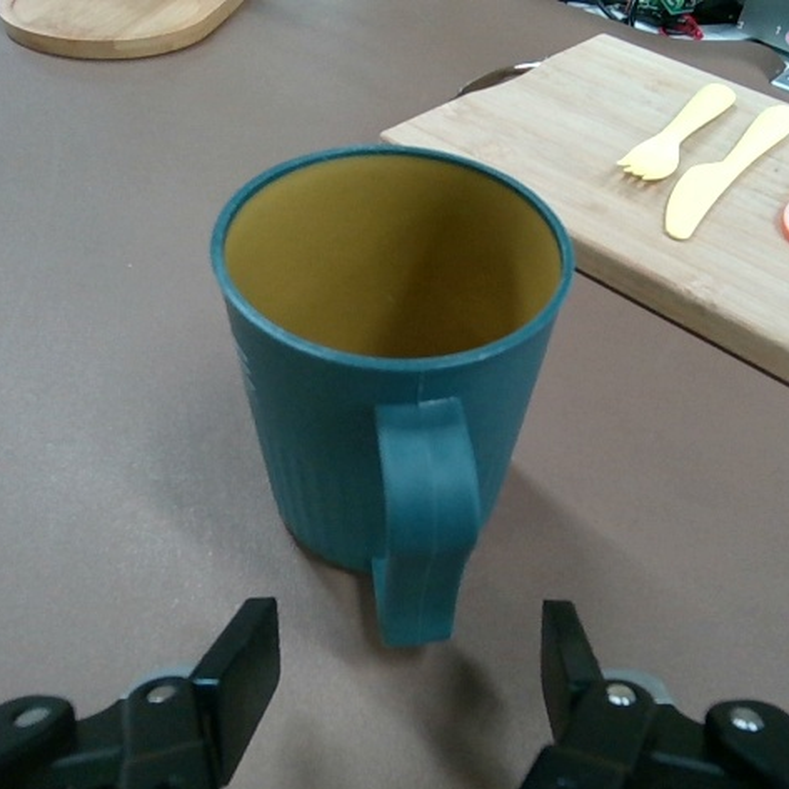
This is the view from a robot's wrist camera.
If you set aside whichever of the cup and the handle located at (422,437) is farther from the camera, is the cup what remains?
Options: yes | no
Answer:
no
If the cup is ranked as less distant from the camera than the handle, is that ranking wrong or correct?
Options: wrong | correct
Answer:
wrong
